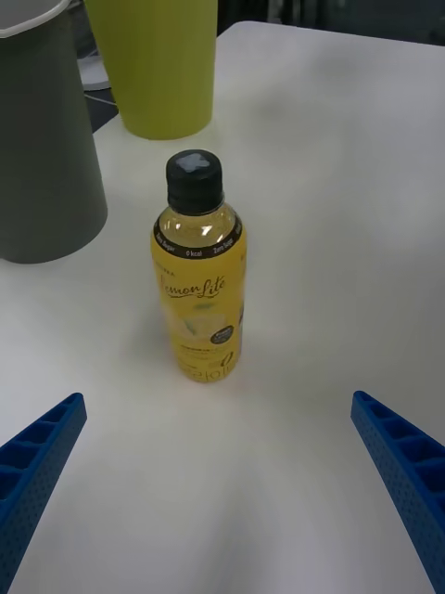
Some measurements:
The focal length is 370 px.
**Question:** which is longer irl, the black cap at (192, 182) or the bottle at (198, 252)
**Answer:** The bottle

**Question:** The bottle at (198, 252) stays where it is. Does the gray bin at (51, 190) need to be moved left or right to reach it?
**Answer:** Right

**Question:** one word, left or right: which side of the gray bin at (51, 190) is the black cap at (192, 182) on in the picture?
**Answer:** Right

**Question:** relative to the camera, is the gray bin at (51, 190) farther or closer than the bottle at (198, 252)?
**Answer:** Farther

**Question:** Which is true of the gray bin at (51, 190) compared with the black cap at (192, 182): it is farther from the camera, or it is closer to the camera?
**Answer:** Farther

